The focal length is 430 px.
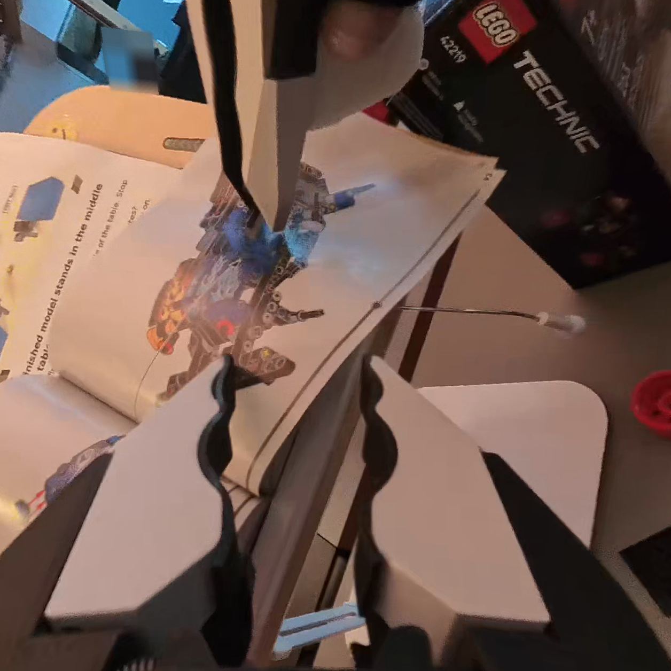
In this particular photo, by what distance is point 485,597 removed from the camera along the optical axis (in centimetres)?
6.1

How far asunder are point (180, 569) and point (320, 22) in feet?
0.436

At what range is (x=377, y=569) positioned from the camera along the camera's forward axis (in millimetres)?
65

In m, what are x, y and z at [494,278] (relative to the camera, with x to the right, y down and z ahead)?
(0.126, -0.041, 0.370)

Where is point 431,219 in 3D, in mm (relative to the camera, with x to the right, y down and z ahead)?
(35, -42, 176)

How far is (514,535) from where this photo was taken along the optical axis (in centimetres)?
7.2

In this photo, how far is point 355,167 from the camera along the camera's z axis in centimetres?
19.7

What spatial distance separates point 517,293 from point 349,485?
21.7 centimetres

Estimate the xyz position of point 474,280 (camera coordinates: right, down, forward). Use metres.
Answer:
(0.115, -0.042, 0.387)

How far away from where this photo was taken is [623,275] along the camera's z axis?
28.8 cm

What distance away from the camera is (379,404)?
109mm

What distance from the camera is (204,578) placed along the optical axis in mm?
62

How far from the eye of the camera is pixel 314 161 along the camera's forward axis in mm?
200

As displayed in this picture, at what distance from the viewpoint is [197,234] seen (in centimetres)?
18.3
